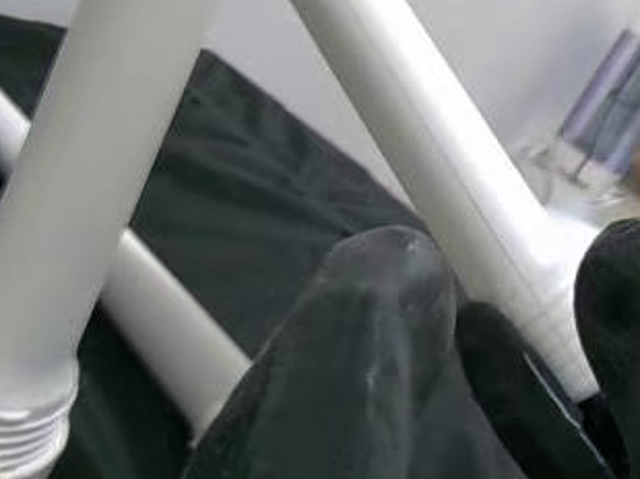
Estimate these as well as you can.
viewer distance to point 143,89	10.3 in.
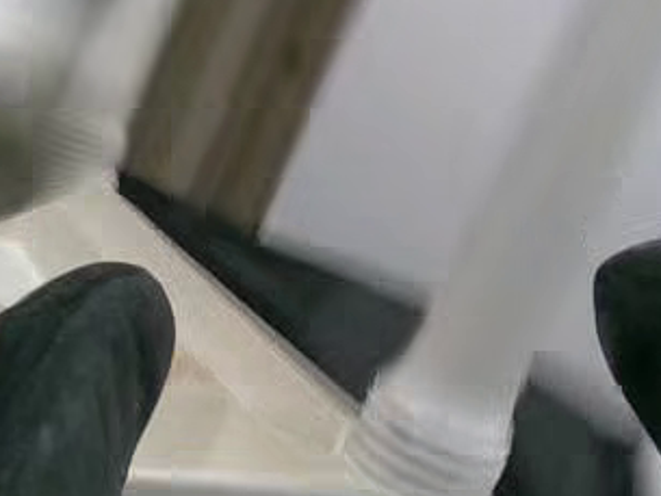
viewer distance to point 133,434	3.8 in.
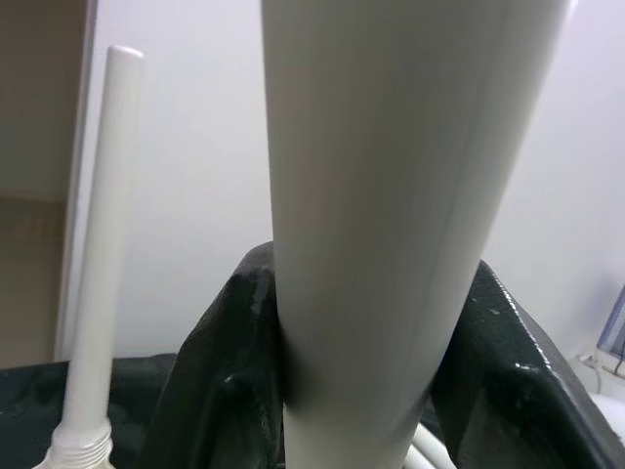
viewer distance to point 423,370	2.5 in.
